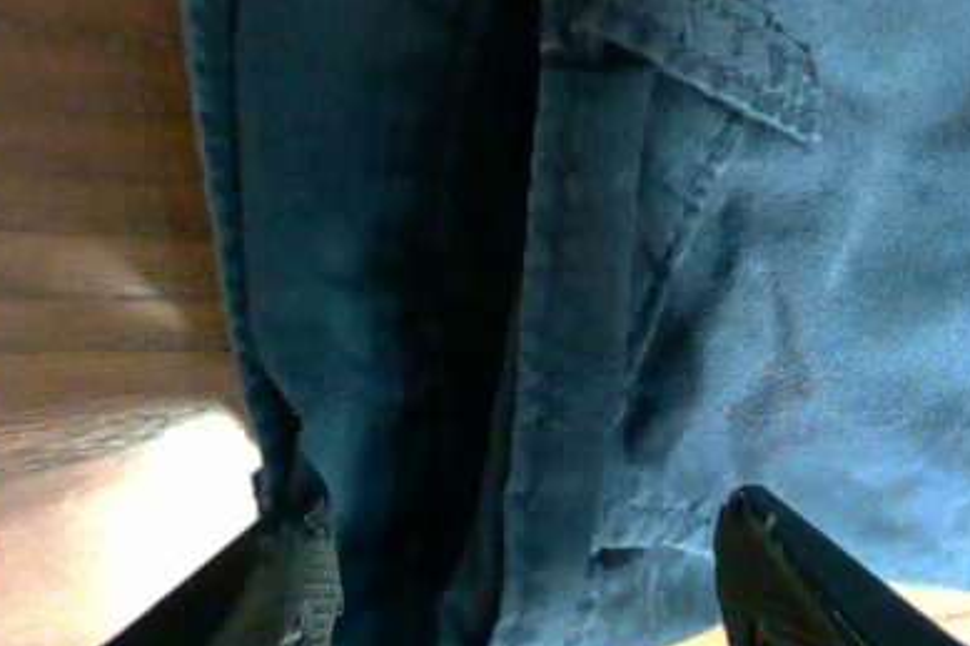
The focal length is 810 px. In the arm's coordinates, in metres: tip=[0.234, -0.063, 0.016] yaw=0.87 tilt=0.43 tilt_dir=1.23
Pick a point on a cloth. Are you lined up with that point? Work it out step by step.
Cloth: pixel (759, 113)
Spot straight below the gripper: (461, 438)
Error right in the picture ≈ 0.050 m
Error up in the picture ≈ 0.043 m
Picture right, in the arm's axes = (cos(yaw), sin(yaw)) = (cos(0.87), sin(0.87)) = (0.645, 0.764)
Picture up, in the arm's axes = (-sin(yaw), cos(yaw)) = (-0.764, 0.645)
Move = error right · picture right + error up · picture up = 0.050 · (0.645, 0.764) + 0.043 · (-0.764, 0.645) = (-0.001, 0.066) m
New position = tip + move = (0.234, -0.063) + (-0.001, 0.066) = (0.233, 0.003) m
Length of the move = √((-0.001)² + 0.066²) = 0.066 m
Lined up (within 0.02 m)? 0.066 ≥ 0.02, so no
